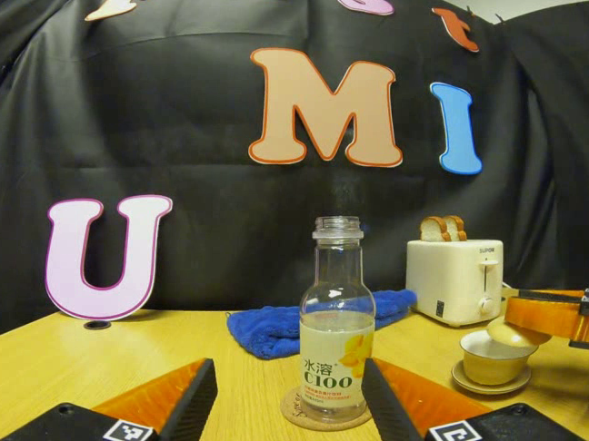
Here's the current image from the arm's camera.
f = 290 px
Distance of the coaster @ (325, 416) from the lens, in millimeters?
About 201 mm.
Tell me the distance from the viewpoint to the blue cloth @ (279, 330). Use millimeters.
About 380 mm.
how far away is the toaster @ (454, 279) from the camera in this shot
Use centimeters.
About 41.1 cm.
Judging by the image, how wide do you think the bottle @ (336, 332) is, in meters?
About 0.054 m.
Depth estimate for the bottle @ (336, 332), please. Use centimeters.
About 19.3 cm.
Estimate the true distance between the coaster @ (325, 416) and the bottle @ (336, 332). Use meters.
About 0.096 m.
